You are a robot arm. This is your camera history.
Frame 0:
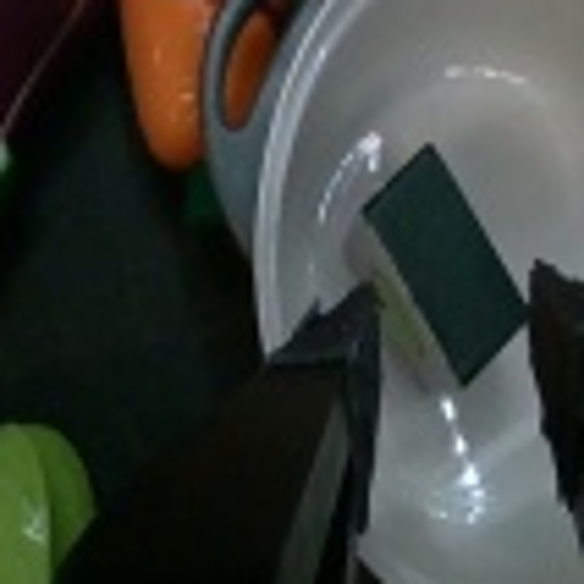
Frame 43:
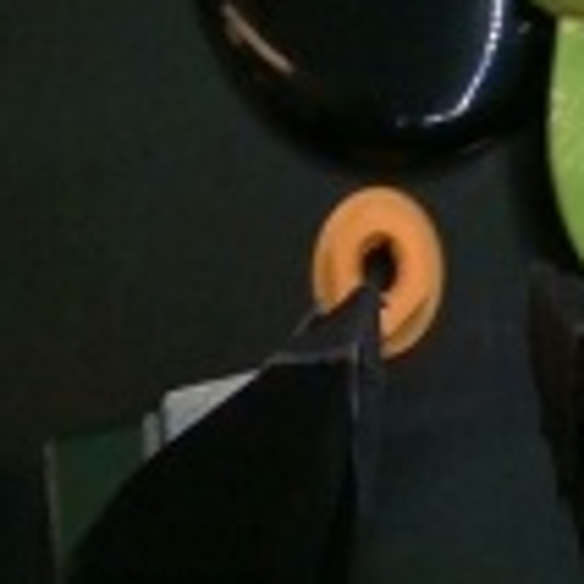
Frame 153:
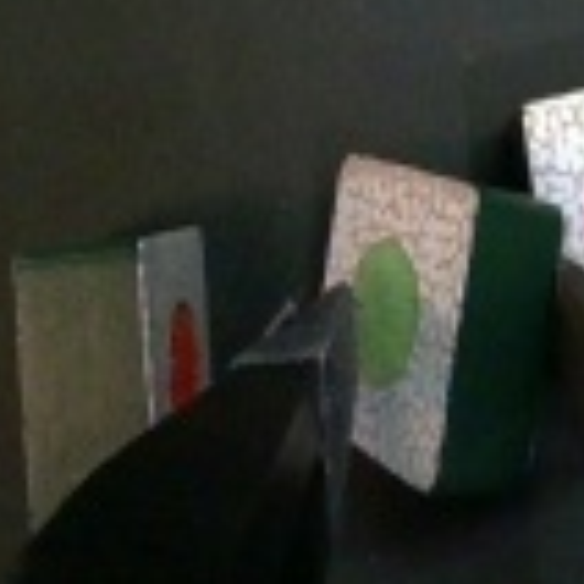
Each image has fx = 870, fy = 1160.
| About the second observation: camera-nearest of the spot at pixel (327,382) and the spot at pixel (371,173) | spot at pixel (327,382) |
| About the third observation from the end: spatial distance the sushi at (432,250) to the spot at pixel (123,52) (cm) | 9.2 |
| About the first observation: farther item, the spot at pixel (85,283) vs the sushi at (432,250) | spot at pixel (85,283) |
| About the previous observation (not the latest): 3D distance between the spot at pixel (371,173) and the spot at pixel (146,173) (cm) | 5.8 |
